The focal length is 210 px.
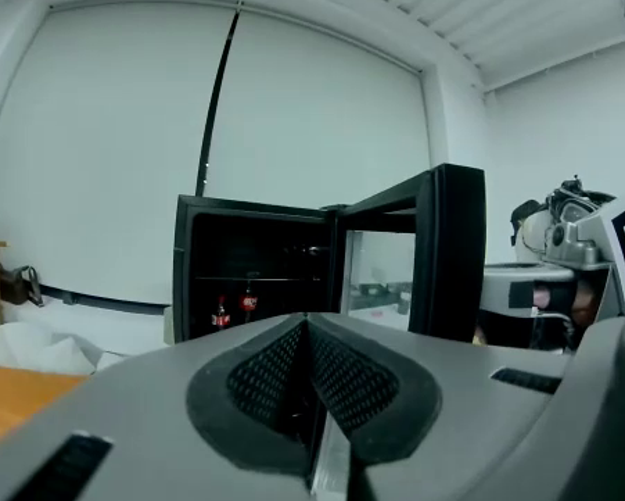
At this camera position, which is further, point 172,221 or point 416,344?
point 172,221

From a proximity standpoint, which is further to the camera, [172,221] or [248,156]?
[248,156]

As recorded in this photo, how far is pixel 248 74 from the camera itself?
3.274 feet

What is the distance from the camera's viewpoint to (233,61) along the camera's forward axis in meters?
0.942

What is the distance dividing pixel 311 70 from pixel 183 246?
1.505 metres

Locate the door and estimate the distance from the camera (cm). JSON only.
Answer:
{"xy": [449, 256], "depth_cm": 12.9}

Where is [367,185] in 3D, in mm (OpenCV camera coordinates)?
(402, -458, 1423)

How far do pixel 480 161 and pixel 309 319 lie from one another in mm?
2579

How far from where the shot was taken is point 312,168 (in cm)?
125.3

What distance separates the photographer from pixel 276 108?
3.629 ft

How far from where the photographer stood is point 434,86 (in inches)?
57.91

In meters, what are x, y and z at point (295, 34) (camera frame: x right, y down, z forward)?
(-0.104, -1.591, 1.054)

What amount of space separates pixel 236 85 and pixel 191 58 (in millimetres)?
343

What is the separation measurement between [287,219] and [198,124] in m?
1.018

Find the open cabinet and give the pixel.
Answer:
(258, 268)

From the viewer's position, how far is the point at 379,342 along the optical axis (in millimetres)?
82

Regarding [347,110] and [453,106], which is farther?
[453,106]

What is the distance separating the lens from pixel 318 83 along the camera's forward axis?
46.54 inches

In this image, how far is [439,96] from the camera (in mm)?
1450
